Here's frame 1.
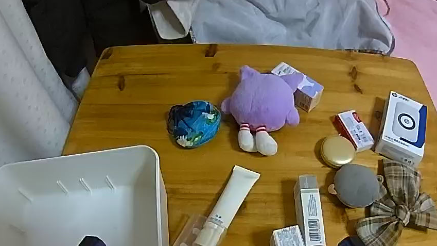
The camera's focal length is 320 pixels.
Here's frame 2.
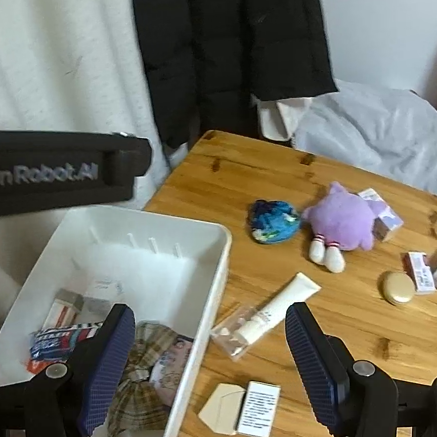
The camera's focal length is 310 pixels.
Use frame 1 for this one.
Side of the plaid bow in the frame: right.
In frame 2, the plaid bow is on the left.
